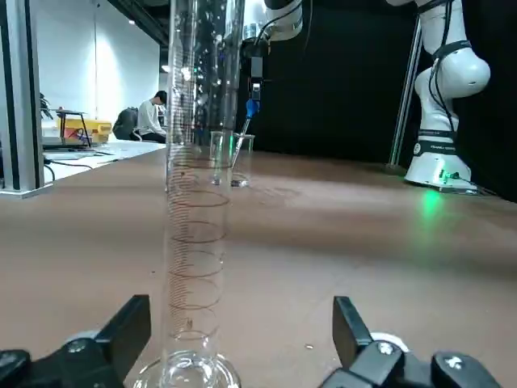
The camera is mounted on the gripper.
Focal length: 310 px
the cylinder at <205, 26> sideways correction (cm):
left 1.1
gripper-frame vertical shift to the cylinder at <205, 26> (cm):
up 11.9
